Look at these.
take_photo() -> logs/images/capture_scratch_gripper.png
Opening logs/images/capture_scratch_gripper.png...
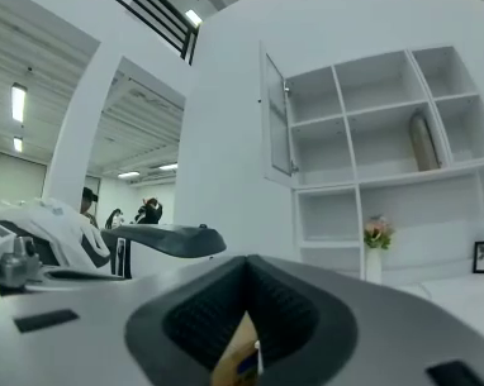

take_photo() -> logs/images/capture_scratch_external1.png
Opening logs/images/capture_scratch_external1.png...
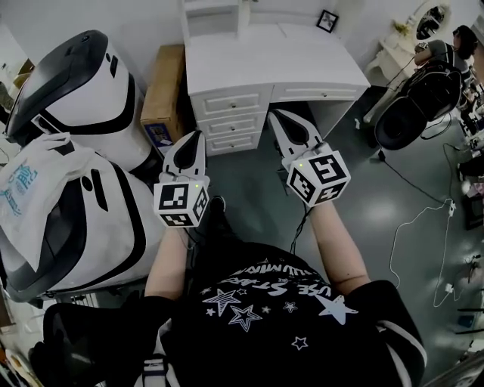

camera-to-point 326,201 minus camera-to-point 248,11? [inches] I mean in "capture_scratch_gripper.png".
around -21.2 in
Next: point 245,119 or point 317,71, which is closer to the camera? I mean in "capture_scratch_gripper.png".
point 317,71
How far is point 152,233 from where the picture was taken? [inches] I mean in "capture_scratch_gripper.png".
around 33.0 in
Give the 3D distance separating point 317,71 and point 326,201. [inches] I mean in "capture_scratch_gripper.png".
around 28.2 in
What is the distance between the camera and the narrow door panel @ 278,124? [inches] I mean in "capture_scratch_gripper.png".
around 30.4 in
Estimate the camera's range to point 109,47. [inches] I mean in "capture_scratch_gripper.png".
around 41.6 in
